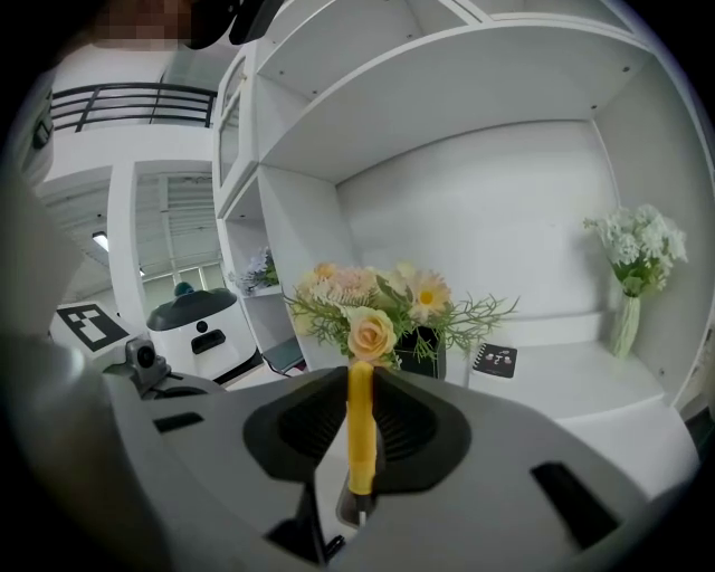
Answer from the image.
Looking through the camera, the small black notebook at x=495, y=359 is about 27.9 centimetres away.
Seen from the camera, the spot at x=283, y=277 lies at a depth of 30.6 centimetres.
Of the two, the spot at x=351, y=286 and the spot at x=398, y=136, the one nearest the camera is the spot at x=351, y=286.
